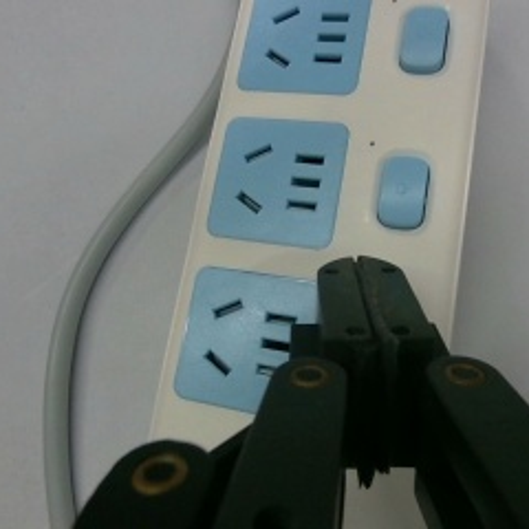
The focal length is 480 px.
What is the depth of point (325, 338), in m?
0.077
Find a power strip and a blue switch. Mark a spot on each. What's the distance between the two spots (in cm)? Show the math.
Power strip: pixel (336, 181), depth ≈ 12.3 cm
Blue switch: pixel (406, 173), depth ≈ 11.7 cm
Offset across the image ≈ 1.7 cm
Depth offset = 12.3 - 11.7 = 0.6 cm
Total distance = √(offset across the image² + depth offset²) = √(1.7² + 0.6²) = 1.8 cm
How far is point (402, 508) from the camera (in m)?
0.087
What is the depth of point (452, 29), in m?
0.124
